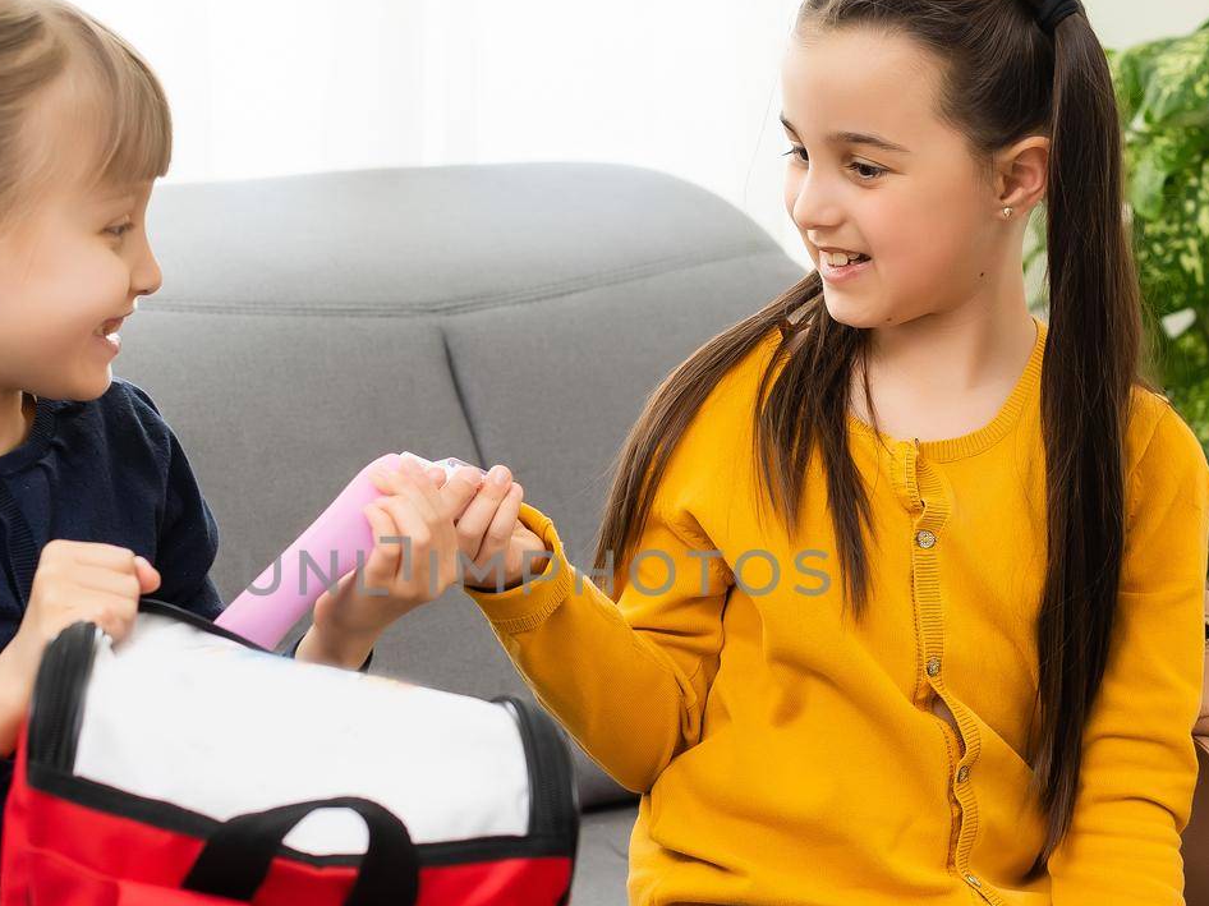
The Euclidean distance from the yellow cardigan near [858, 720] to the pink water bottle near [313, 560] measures 0.38 m.
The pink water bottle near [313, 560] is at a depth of 1.80 m.
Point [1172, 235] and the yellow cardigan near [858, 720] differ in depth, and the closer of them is the yellow cardigan near [858, 720].
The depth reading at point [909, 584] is 1.96 m.
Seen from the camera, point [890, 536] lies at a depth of 1.97 m.
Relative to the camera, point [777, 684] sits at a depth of 1.97 m.
